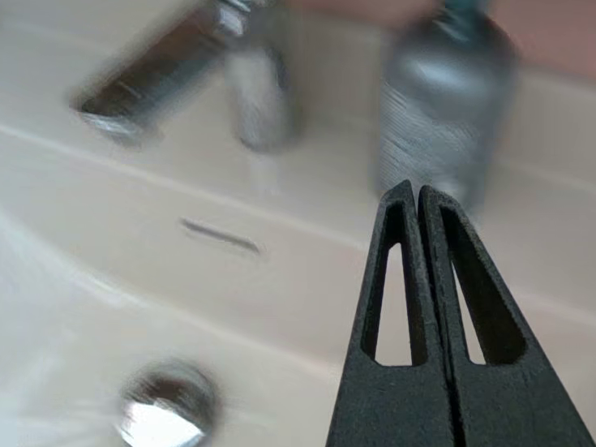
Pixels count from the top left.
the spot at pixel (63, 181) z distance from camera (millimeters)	434
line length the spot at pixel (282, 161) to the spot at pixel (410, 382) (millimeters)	327
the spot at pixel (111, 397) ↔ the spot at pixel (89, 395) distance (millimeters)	17
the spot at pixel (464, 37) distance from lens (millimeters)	258
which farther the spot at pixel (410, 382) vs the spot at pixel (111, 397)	spot at pixel (111, 397)
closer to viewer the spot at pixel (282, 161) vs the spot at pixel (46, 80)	spot at pixel (282, 161)
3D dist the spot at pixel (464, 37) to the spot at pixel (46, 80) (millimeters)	368
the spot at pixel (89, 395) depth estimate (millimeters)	421
